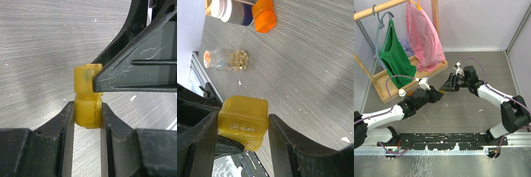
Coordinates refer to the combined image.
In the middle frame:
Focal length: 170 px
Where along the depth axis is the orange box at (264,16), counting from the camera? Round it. 33 centimetres.
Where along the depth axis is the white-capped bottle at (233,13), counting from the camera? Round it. 35 centimetres.
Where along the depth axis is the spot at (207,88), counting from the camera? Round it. 59 centimetres.
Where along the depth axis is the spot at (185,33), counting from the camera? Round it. 66 centimetres.
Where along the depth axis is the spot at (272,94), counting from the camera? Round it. 35 centimetres.
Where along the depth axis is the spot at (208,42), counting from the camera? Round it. 59 centimetres.
